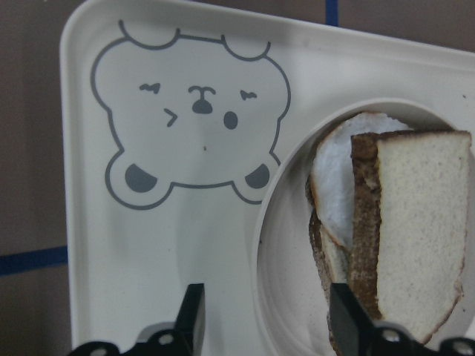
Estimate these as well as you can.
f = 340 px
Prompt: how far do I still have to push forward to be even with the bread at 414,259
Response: 3.7 centimetres

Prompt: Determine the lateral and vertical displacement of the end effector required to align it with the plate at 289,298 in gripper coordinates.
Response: Right 1.8 centimetres, down 2.1 centimetres

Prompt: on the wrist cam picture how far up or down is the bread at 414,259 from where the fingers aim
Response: Up 0.8 centimetres

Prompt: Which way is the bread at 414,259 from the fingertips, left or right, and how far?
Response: Right 8.7 centimetres

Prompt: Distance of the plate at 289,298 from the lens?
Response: 21.0 centimetres

